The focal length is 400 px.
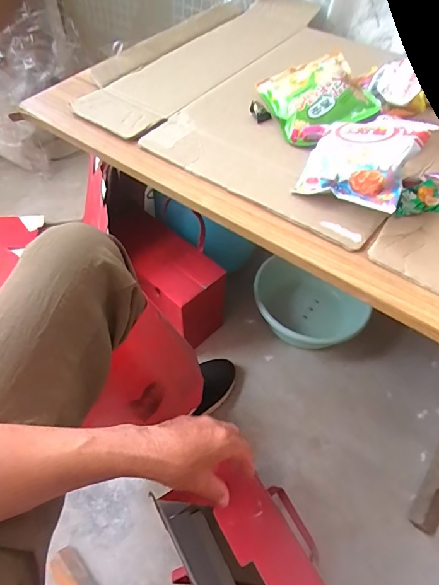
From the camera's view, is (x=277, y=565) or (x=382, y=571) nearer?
(x=277, y=565)

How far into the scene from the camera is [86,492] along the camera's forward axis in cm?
71.8

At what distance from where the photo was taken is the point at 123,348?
0.53 meters

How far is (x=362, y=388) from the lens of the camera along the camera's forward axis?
2.738ft

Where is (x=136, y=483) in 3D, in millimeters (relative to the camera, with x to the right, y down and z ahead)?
(-148, 340, 716)

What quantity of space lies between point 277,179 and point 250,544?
1.385ft

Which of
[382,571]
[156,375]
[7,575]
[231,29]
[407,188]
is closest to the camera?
[7,575]

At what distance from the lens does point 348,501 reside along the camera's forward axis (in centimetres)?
71.7

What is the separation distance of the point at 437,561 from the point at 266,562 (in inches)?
15.34

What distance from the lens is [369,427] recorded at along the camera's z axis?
31.16 inches

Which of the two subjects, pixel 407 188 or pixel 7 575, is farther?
pixel 407 188

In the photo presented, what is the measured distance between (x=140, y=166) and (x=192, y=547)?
595 mm

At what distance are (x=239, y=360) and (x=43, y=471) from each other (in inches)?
22.53

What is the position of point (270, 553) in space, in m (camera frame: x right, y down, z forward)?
(0.057, 0.292, 0.455)

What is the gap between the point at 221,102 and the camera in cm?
58.6

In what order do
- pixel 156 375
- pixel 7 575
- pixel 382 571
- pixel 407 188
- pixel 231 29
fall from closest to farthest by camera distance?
pixel 7 575, pixel 407 188, pixel 156 375, pixel 382 571, pixel 231 29

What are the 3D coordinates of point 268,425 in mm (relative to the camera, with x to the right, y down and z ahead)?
(94, 258, 779)

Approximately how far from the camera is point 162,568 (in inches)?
25.24

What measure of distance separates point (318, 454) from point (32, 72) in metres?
1.33

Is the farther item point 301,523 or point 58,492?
point 301,523

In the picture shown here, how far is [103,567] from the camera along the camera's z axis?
0.65 metres

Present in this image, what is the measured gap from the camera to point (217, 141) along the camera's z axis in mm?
541

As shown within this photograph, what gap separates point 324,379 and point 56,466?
63.2 centimetres
